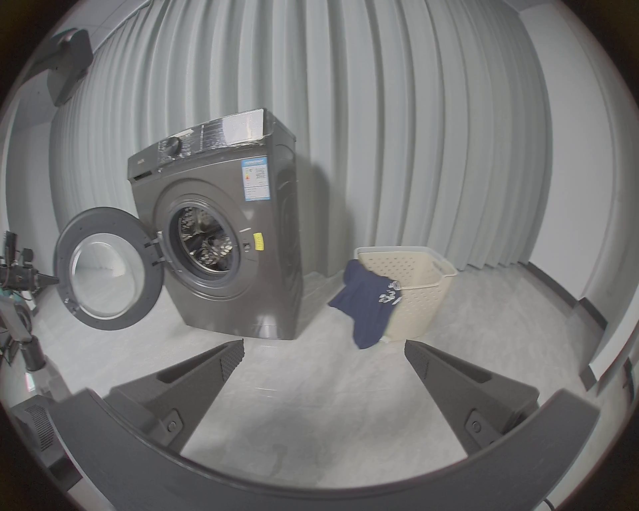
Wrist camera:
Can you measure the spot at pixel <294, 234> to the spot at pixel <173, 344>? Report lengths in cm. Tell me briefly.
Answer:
Around 82.3 centimetres, point to point.
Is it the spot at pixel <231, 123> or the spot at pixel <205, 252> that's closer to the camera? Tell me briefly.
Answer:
The spot at pixel <231, 123>, by the look of it.
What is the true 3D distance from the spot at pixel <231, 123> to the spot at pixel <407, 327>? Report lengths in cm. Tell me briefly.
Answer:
Looks like 93.4 centimetres.
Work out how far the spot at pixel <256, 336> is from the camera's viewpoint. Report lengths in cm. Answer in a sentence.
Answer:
Its depth is about 70.7 centimetres.
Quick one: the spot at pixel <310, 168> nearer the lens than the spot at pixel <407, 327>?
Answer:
No
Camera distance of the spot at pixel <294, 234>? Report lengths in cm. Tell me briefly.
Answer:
74.6 centimetres, roughly.
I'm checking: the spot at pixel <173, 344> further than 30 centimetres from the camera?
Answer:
Yes
